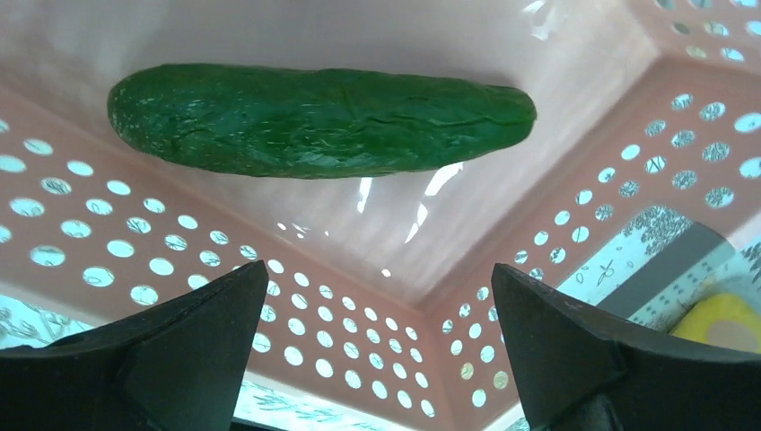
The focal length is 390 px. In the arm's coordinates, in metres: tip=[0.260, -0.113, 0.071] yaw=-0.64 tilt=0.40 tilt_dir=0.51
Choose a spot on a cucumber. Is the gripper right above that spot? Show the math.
Cucumber: pixel (244, 120)
Where the gripper would land: (358, 200)
Gap right in the picture ≈ -0.045 m
Gap up in the picture ≈ 0.052 m
Picture right, in the arm's axes = (cos(yaw), sin(yaw)) = (cos(-0.64), sin(-0.64)) = (0.802, -0.597)
Picture up, in the arm's axes = (-sin(yaw), cos(yaw)) = (0.597, 0.802)
Move = gap right · picture right + gap up · picture up = -0.045 · (0.802, -0.597) + 0.052 · (0.597, 0.802) = (-0.005, 0.069) m
Goal = tip + move = (0.260, -0.113) + (-0.005, 0.069) = (0.255, -0.044) m
Distance to move = √((-0.005)² + 0.069²) = 0.069 m
Lined up (within 0.02 m)? 0.069 ≥ 0.02, so no
